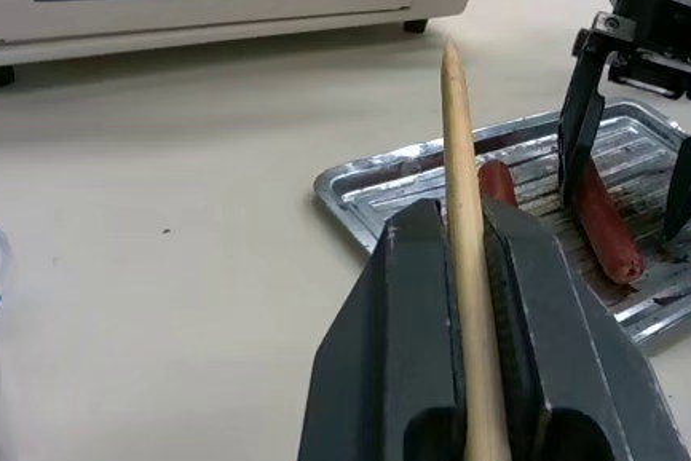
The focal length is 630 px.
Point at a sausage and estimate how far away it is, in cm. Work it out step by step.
Pixel: (615, 249)
Edge pixels: (586, 234), (620, 216)
Span in pixels = sqrt((620 - 586)^2 + (234 - 216)^2) = 38 px
Physical span ≈ 1.8 cm
Distance from the camera = focal length * physical span / span in pixels = 630 * 1.8 / 38 = 29.8 cm
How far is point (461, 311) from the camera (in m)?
0.07
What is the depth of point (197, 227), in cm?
27.1
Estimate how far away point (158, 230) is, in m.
0.27
